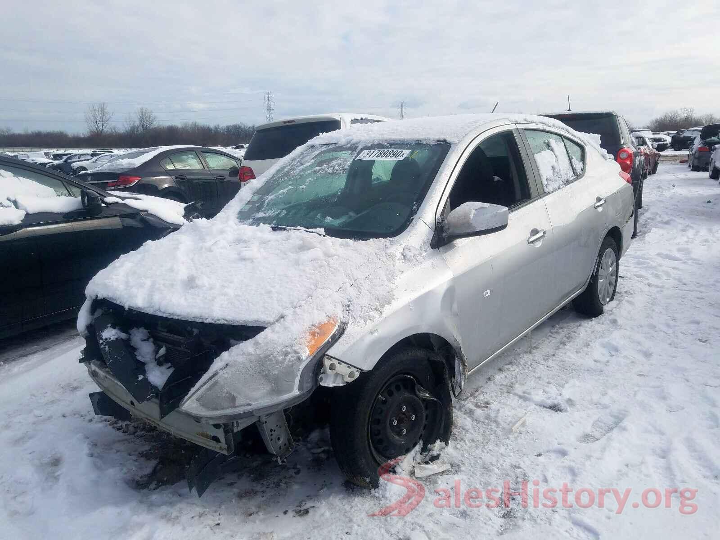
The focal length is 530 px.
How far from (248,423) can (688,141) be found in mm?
39681

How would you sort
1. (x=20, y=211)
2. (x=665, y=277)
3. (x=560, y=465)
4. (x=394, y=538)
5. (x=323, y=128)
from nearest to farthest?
(x=394, y=538)
(x=560, y=465)
(x=20, y=211)
(x=665, y=277)
(x=323, y=128)

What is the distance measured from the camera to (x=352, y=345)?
225 cm

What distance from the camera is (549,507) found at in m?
2.43

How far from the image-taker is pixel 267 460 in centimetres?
289

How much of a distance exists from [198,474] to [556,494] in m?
1.65

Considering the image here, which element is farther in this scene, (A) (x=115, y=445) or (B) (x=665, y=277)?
(B) (x=665, y=277)

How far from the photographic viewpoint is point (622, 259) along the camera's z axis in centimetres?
668

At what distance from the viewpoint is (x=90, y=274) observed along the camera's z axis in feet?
15.7

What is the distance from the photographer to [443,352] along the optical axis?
2.90 metres

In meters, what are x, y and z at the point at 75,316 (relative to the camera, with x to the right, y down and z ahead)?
(-2.57, 0.42, 4.80)

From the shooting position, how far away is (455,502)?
251cm

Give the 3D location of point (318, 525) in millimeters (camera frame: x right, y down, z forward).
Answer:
(-186, 1143, 2377)

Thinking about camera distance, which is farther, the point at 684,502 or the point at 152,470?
the point at 152,470

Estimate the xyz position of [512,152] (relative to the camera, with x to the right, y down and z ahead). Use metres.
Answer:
(1.03, -0.80, 3.61)

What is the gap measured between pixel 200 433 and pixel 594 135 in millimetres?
5847

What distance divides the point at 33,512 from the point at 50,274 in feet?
8.20

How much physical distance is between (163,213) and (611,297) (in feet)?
14.9

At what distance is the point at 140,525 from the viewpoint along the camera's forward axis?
2.34m

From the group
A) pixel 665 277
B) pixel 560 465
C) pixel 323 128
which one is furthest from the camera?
pixel 323 128

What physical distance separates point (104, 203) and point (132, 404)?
10.3 ft

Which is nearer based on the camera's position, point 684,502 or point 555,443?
point 684,502

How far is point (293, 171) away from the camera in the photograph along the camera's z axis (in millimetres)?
3795
